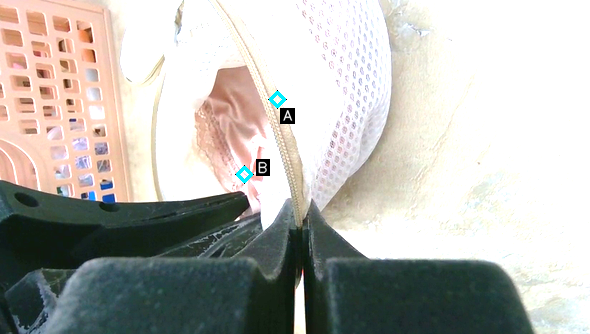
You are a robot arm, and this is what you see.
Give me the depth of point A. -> 11.6 cm
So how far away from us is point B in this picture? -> 21.4 cm
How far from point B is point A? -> 10.6 cm
